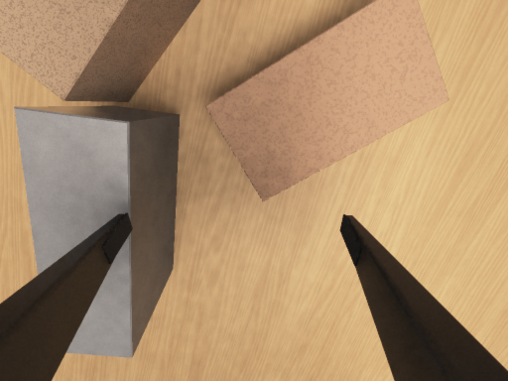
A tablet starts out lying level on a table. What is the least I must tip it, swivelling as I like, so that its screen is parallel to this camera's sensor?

18 deg.

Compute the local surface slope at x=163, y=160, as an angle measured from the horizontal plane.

90 deg.

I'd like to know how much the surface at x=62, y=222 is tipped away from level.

0 deg.

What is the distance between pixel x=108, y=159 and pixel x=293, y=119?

0.116 m.

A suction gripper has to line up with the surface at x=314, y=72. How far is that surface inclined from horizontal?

0 deg.

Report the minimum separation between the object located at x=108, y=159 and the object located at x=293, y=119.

0.031 m.

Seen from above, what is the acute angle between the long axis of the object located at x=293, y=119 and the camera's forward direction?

64 deg.

